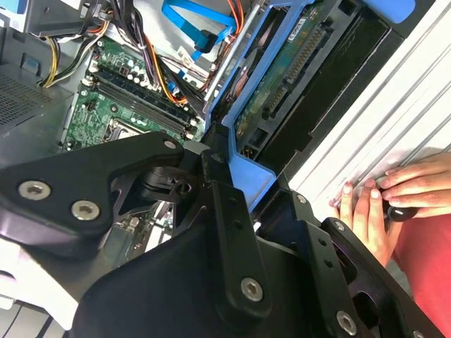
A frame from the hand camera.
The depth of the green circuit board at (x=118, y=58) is 36 cm.
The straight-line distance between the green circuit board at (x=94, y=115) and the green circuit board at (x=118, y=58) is 9 cm.
